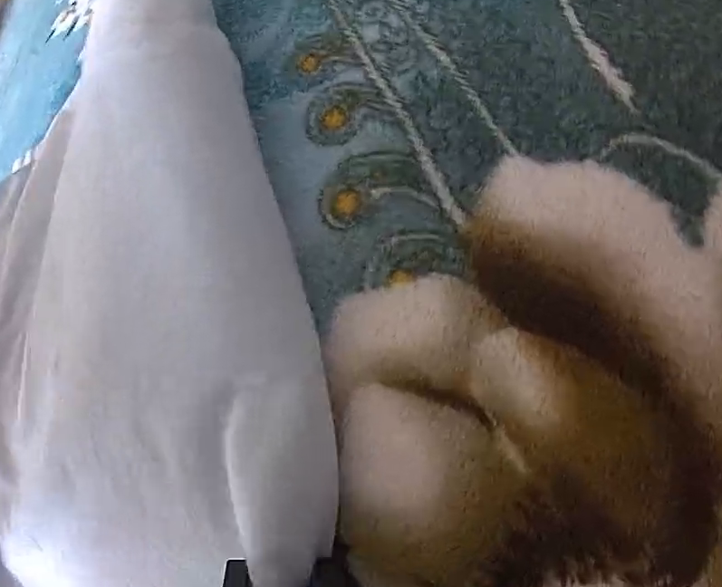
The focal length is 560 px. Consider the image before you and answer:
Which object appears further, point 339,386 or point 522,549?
point 339,386

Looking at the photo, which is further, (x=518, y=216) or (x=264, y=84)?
(x=264, y=84)

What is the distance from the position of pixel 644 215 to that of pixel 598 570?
68 millimetres

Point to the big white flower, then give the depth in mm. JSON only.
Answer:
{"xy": [640, 446], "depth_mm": 90}

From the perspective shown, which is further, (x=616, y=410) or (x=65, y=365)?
(x=65, y=365)

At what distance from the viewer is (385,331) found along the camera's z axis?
0.13 meters

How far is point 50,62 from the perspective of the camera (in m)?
0.35

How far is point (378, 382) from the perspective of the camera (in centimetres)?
12.6

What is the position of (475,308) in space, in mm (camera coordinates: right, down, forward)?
(24, 3, 118)

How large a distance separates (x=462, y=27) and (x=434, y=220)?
0.05 metres

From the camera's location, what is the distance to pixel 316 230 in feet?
0.49

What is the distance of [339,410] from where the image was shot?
0.426 feet

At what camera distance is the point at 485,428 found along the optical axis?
10.8cm

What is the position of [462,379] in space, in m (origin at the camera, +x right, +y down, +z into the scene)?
(0.021, 0.017, 0.114)

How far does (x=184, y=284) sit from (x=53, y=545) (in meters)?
0.10

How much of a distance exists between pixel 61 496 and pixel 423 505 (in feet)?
0.39

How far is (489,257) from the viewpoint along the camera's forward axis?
11.9 centimetres

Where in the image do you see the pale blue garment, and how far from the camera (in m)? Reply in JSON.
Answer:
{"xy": [115, 310], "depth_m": 0.150}

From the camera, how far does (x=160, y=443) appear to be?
135 mm

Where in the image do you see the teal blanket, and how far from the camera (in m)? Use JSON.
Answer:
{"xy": [459, 38], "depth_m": 0.132}
